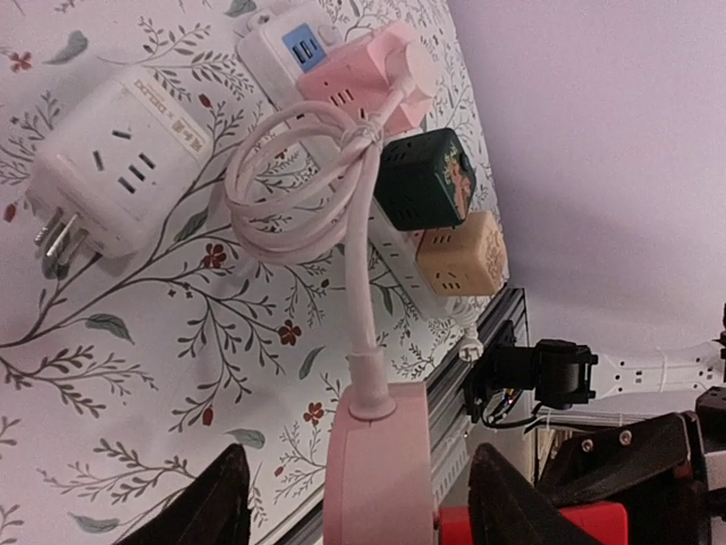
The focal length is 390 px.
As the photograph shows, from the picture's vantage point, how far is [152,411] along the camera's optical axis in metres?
0.171

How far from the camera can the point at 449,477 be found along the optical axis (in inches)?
16.56

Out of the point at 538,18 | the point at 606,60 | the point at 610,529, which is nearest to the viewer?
the point at 610,529

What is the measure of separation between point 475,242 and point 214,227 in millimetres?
206

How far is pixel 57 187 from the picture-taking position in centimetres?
10.7

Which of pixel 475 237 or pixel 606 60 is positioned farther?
pixel 606 60

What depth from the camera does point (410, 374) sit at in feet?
1.191

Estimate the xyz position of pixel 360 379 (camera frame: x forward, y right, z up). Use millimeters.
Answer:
(104, 0, -31)

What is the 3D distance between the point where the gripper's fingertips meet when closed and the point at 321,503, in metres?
0.211

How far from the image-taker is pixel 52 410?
13.1 cm

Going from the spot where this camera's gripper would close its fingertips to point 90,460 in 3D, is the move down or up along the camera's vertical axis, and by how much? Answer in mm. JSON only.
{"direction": "down", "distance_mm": 41}

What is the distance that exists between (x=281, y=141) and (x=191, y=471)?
0.196 metres

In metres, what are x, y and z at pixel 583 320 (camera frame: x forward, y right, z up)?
(0.656, 0.432, -0.103)

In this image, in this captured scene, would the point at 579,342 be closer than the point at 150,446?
No

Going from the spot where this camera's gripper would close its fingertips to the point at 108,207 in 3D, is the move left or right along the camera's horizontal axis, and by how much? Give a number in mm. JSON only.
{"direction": "left", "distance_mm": 87}

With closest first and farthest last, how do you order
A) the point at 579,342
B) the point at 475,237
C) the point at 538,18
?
the point at 475,237 < the point at 538,18 < the point at 579,342

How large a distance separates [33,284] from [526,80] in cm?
69.8

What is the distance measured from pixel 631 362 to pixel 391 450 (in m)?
0.461

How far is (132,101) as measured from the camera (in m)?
0.119

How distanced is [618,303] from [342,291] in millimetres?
588

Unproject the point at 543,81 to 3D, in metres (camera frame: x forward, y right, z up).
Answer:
(0.553, 0.313, 0.315)

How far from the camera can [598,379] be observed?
0.411m

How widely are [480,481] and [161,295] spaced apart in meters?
0.170

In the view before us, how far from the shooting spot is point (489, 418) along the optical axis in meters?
0.521

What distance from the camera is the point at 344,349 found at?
29.1cm

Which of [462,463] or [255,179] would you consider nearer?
[255,179]

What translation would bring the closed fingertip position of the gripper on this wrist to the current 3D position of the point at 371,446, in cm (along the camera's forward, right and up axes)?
(0.2, 0.3, 0.5)
